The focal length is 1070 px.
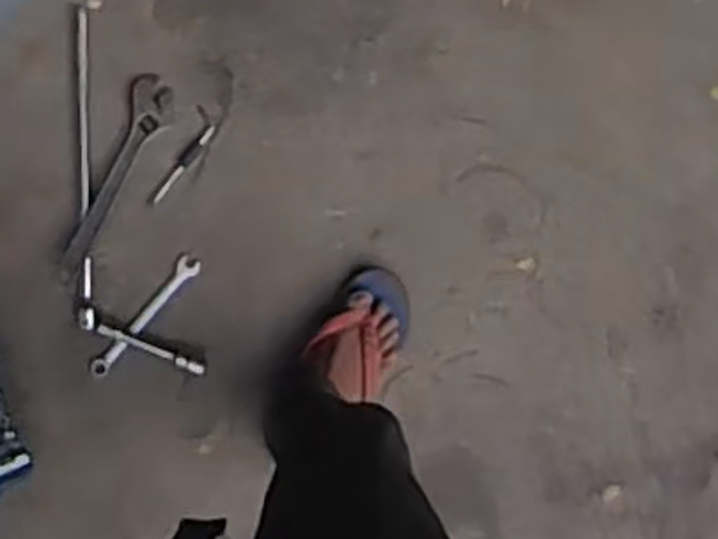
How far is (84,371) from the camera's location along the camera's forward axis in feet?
4.271

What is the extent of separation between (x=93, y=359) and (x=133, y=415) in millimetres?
86

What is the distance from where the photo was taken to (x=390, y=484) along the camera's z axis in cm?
84.9

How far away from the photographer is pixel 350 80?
138.7 cm

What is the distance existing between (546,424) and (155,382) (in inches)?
20.30

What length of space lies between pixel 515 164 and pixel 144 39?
0.516m

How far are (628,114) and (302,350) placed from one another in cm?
53.7

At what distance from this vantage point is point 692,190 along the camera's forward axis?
1.507 m

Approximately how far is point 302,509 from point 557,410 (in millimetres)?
684

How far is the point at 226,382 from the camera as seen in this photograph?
1.351m

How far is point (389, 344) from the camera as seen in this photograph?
139.4 cm

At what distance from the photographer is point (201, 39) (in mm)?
1347

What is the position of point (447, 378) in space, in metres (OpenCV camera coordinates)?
(0.104, 0.135, 1.419)

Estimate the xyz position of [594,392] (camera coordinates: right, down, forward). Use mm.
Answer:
(296, 155, 1489)

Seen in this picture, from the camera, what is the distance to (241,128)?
1362 mm

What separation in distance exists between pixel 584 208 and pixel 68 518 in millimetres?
775

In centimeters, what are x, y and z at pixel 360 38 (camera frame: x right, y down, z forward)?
(-0.2, -30.2, 139.0)

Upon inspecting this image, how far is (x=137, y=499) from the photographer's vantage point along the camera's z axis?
1312 millimetres
